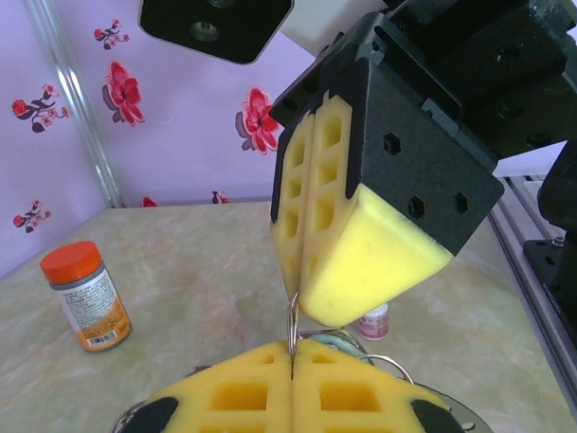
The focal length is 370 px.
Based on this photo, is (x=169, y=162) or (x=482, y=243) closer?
(x=482, y=243)

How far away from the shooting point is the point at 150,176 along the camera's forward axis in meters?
0.793

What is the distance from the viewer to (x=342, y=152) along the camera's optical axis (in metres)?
0.099

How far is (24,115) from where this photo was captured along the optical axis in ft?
2.104

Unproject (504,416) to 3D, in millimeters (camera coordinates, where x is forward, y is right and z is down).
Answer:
(263, 155, 143)

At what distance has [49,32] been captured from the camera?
67.7 cm

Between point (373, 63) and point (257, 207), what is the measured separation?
581 mm

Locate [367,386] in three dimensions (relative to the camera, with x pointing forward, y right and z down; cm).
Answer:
(7.0, 1.5, 3.2)

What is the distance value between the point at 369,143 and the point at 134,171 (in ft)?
2.591

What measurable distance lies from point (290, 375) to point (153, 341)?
366 millimetres

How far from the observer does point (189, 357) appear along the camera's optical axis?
1.196 feet

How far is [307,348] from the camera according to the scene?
0.277 feet

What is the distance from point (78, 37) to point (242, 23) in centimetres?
73.9

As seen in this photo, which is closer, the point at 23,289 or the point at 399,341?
the point at 399,341

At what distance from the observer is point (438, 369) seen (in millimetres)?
307

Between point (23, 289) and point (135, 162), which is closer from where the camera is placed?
point (23, 289)

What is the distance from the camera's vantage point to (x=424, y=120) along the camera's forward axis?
10.2 cm

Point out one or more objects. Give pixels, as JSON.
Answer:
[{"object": "pale teal key", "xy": [343, 341]}, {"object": "small white cap", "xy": [380, 310]}]
